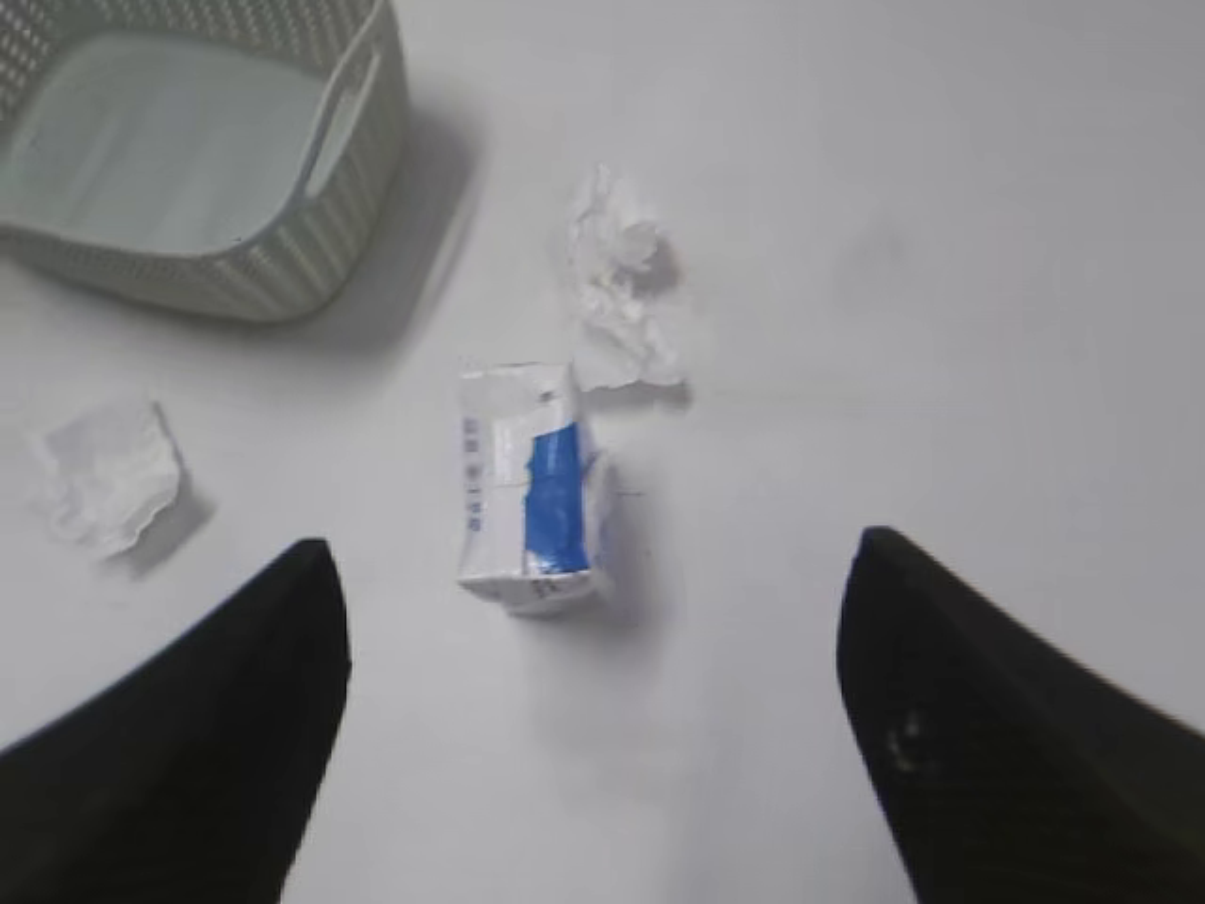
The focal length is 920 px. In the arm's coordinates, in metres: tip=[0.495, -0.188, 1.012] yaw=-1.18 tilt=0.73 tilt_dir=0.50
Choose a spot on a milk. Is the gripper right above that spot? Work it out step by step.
Milk: at (530, 492)
Where the gripper would land: (645, 668)
Error right in the image ≈ -0.026 m
Error up in the image ≈ 0.043 m
Image right, in the arm's axes = (cos(yaw), sin(yaw)) = (cos(-1.18), sin(-1.18)) = (0.381, -0.925)
Image up, in the arm's axes = (-sin(yaw), cos(yaw)) = (0.925, 0.381)
Move = error right · image right + error up · image up = -0.026 · (0.381, -0.925) + 0.043 · (0.925, 0.381) = (0.030, 0.040) m
New position = tip + move = (0.495, -0.188) + (0.030, 0.040) = (0.525, -0.148) m
Length of the move = √(0.030² + 0.040²) = 0.050 m
Lined up (within 0.02 m)? 0.050 ≥ 0.02, so no
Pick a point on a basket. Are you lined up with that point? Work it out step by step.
Basket: at (283, 266)
Where the gripper would land: (645, 668)
Error right in the image ≈ -0.120 m
Error up in the image ≈ 0.134 m
Image right, in the arm's axes = (cos(yaw), sin(yaw)) = (cos(-1.18), sin(-1.18)) = (0.381, -0.925)
Image up, in the arm's axes = (-sin(yaw), cos(yaw)) = (0.925, 0.381)
Move = error right · image right + error up · image up = -0.120 · (0.381, -0.925) + 0.134 · (0.925, 0.381) = (0.078, 0.162) m
New position = tip + move = (0.495, -0.188) + (0.078, 0.162) = (0.573, -0.026) m
Length of the move = √(0.078² + 0.162²) = 0.180 m
Lined up (within 0.02 m)? 0.180 ≥ 0.02, so no
